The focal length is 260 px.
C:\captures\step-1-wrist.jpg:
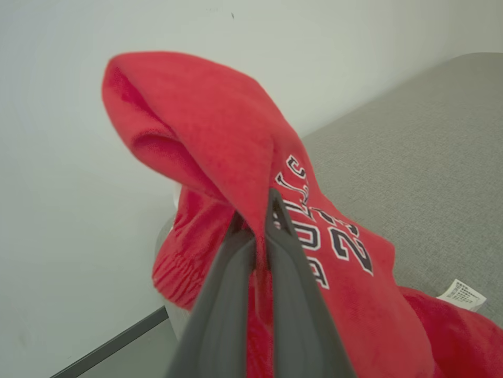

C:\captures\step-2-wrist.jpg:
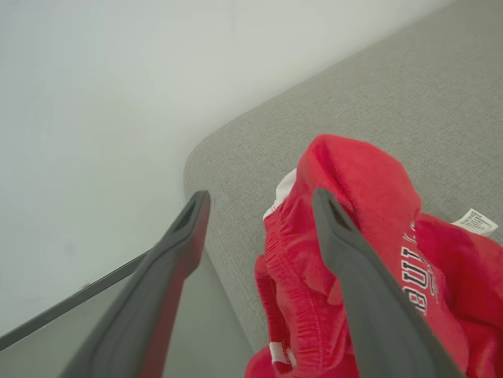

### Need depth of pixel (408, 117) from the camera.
35.0 cm

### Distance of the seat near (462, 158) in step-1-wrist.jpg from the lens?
39.8 cm

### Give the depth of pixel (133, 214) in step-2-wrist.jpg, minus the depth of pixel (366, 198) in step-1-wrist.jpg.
27.0 cm

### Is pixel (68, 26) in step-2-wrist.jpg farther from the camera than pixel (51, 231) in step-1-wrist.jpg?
no

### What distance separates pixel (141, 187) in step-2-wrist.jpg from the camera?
59.3 cm

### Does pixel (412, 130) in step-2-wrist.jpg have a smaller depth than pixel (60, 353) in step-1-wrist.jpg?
yes

